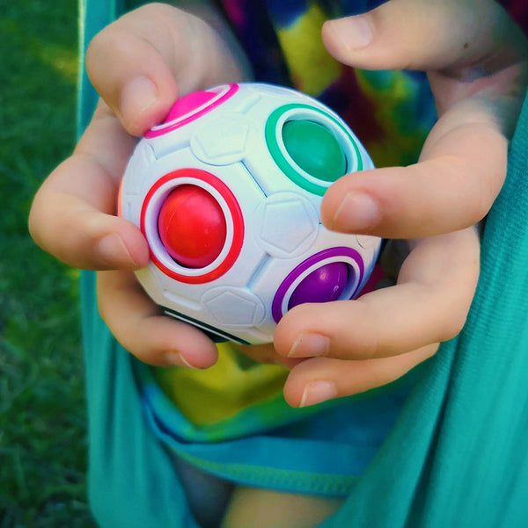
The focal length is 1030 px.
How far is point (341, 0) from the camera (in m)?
0.34
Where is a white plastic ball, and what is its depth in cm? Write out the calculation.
Position in the image: (244, 209)
Opposite edges: (244, 84), (245, 343)
Apparent size = √((245 − 244)² + (343 − 84)²) = 259 px
True size ≈ 6.6 cm
Distance from the camera = focal length × true size ÷ apparent size = 1030 × 6.6 ÷ 259 = 26.2 cm
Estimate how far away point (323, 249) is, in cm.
26.2
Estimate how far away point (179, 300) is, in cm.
27.3
